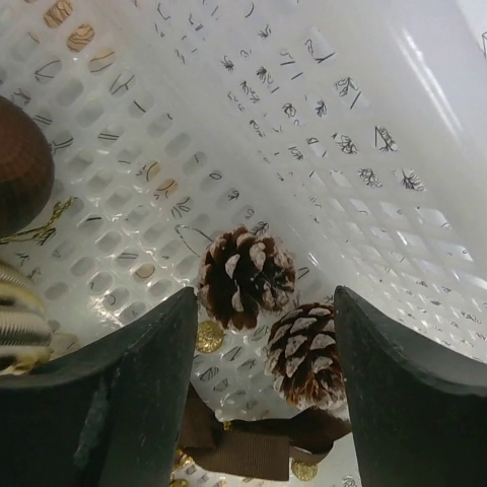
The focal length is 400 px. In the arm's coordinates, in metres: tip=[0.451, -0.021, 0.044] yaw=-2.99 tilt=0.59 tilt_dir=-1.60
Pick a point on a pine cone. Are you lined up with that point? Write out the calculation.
Pine cone: at (247, 271)
Spot straight below the gripper: (263, 299)
Error right in the picture ≈ -0.006 m
Error up in the picture ≈ 0.010 m
Picture right, in the arm's axes = (cos(yaw), sin(yaw)) = (cos(-2.99), sin(-2.99)) = (-0.989, -0.151)
Picture up, in the arm's axes = (-sin(yaw), cos(yaw)) = (0.151, -0.989)
Move = error right × picture right + error up × picture up = -0.006 × (-0.989, -0.151) + 0.010 × (0.151, -0.989) = (0.007, -0.009) m
Goal = tip + move = (0.451, -0.021) + (0.007, -0.009) = (0.458, -0.030) m
Distance to move = √(0.007² + (-0.009)²) = 0.011 m
Lined up (within 0.02 m)? 0.011 < 0.02, so yes
